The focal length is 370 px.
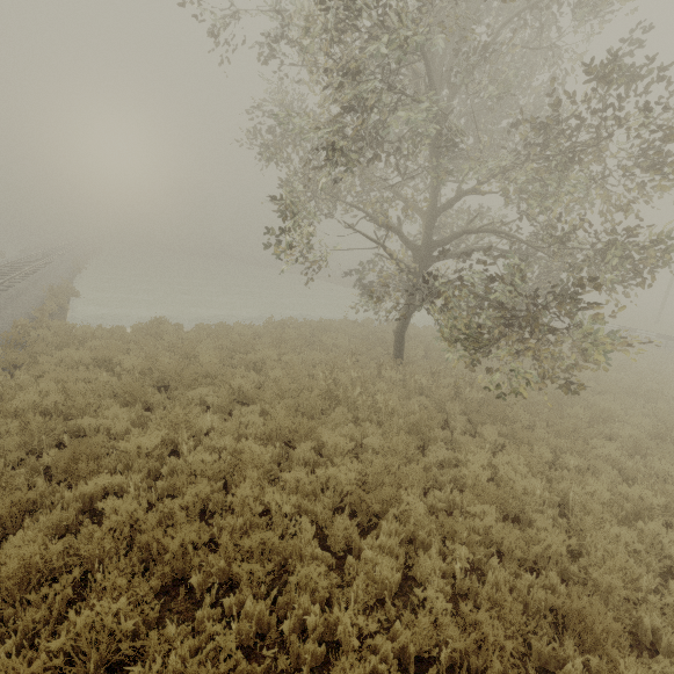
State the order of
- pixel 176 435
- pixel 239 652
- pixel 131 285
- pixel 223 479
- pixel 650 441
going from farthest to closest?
pixel 131 285 > pixel 650 441 > pixel 176 435 > pixel 223 479 > pixel 239 652

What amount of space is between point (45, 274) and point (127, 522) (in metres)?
25.9

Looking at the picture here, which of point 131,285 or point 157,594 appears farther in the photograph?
point 131,285

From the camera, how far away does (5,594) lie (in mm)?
3546

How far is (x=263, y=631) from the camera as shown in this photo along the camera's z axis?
3848 millimetres

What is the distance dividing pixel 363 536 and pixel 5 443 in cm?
602

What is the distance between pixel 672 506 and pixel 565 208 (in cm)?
605

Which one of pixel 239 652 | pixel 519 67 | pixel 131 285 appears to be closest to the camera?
pixel 239 652

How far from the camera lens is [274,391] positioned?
957 cm

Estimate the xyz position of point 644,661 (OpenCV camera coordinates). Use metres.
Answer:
(3.31, 3.51, 3.96)

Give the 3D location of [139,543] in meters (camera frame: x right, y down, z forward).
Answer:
(-2.48, 2.60, 4.51)

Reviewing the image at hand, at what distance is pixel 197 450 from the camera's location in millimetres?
6743

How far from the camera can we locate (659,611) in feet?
14.3

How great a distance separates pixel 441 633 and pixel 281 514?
106 inches

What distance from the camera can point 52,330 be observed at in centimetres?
1167

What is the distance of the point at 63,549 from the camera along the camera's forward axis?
4194 millimetres

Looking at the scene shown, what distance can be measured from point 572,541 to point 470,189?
30.2 ft

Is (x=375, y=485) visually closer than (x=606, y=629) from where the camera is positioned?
No

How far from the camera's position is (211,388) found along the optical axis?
920 cm

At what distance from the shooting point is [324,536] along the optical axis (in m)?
5.30

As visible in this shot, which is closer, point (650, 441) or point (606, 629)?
point (606, 629)

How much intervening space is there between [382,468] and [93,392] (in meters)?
6.77
